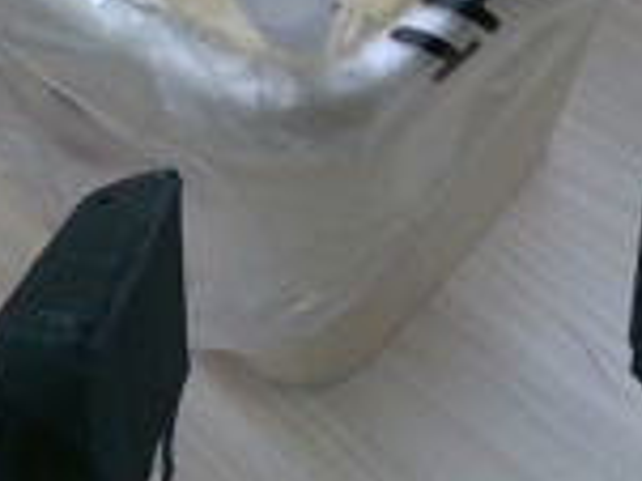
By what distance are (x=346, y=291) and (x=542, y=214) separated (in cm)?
12.1

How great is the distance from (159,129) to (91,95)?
0.015 m

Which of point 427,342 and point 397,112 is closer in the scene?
point 397,112

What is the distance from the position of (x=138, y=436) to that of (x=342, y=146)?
77 millimetres

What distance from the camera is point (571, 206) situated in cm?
30.5

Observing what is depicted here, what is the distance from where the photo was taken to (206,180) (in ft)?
0.532

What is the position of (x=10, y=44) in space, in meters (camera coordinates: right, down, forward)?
(-0.056, -0.036, 0.166)

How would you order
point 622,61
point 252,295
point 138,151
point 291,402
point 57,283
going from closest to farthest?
point 57,283
point 138,151
point 252,295
point 291,402
point 622,61

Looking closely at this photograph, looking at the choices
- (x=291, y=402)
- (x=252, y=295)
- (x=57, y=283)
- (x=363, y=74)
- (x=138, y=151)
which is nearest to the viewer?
(x=57, y=283)

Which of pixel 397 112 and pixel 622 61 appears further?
pixel 622 61

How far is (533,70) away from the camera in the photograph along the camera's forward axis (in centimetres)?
18.6

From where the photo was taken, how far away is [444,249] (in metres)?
0.264

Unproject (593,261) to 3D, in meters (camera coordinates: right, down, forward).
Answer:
(0.087, 0.007, 0.295)

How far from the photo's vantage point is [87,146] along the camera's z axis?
188 millimetres

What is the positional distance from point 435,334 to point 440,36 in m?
0.146

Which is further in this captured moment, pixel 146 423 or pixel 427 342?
pixel 427 342

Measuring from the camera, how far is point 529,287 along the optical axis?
11.43 inches

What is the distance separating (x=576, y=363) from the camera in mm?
277

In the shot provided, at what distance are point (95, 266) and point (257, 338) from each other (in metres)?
0.129

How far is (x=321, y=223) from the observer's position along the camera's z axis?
0.577ft

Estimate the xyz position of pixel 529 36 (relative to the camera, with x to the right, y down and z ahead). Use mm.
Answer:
(39, -38, 170)

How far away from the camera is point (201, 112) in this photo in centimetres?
14.8

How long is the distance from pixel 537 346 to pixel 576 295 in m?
0.022
